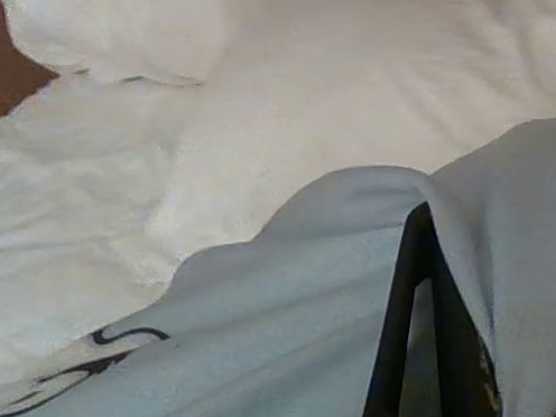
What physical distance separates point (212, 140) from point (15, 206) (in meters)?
0.327

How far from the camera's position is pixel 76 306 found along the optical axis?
867 mm

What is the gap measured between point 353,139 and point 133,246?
0.314m

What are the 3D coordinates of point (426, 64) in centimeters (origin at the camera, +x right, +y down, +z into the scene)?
(15.7, -15.2, 75.7)

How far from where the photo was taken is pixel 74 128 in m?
1.183

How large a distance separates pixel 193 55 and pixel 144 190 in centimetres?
23.0

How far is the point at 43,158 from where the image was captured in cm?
113.5

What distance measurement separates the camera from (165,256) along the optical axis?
0.893 m

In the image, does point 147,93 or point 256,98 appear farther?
point 147,93

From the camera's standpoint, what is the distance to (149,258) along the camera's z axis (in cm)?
89.8

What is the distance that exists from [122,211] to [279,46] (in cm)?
29.8

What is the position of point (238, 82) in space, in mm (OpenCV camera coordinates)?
(-42, -147, 884)

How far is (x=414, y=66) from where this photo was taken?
761 mm

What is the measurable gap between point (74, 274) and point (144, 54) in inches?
15.12

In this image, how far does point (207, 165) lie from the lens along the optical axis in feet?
2.891

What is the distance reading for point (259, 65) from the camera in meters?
0.873

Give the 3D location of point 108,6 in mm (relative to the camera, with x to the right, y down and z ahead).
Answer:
(-231, -284, 1106)

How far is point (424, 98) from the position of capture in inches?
29.27

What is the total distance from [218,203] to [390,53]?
26.5cm

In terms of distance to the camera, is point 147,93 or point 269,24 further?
point 147,93
